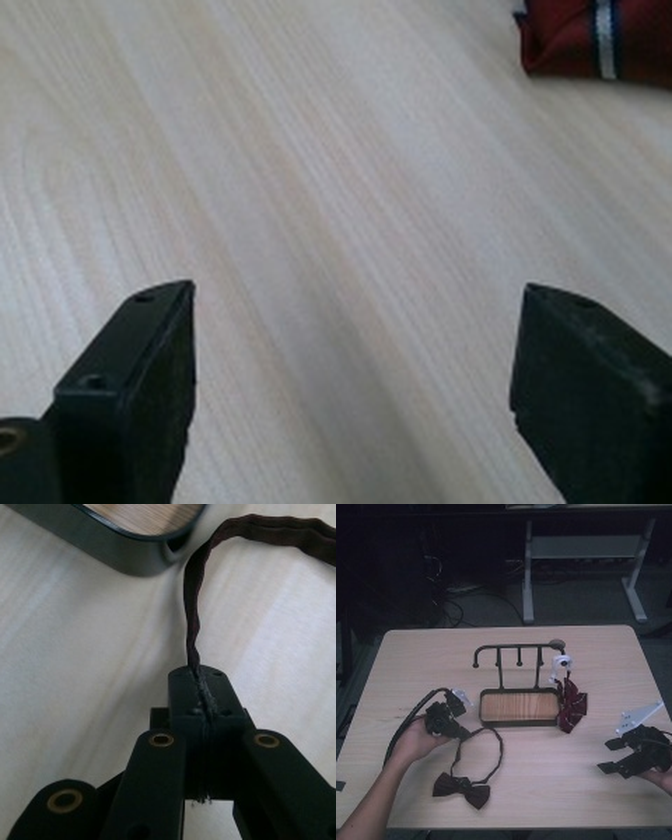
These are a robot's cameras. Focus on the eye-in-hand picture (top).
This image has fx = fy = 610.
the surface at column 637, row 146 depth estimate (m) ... 0.176
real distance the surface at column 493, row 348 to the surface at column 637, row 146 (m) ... 0.071
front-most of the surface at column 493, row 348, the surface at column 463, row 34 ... surface at column 493, row 348
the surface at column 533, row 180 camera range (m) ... 0.174
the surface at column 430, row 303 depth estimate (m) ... 0.163
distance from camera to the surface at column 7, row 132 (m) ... 0.186
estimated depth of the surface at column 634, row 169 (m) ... 0.174
